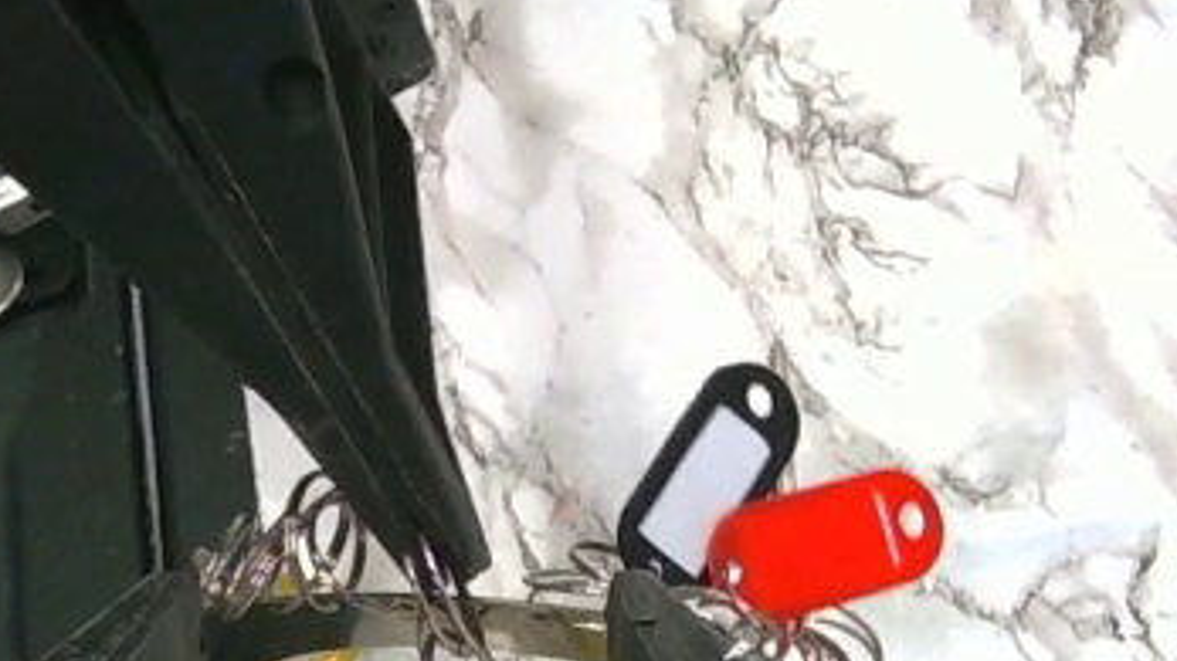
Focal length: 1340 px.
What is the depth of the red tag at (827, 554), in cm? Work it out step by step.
True span ≈ 2.1 cm
Edges: (811, 491), (841, 606)
Span in the image = √((841 − 811)² + (606 − 491)²) = 119 px
Depth = focal length × true span ÷ span in the image = 1340 × 2.1 ÷ 119 = 23.6 cm
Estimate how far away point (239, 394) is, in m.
0.44
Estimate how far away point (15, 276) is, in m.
0.46
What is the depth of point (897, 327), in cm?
40.2
